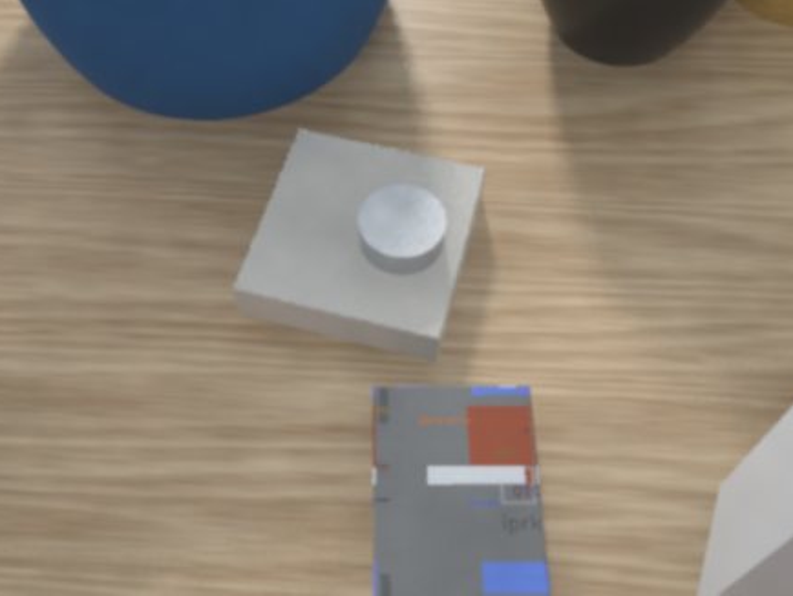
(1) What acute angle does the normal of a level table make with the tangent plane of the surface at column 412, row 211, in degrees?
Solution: 90
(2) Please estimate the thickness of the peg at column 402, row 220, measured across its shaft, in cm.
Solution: 3.0
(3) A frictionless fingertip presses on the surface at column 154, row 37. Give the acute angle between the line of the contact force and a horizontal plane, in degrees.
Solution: 3
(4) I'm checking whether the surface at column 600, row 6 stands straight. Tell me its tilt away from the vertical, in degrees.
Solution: 10
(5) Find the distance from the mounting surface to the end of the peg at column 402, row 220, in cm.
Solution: 1.1
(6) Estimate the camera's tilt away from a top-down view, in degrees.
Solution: 30
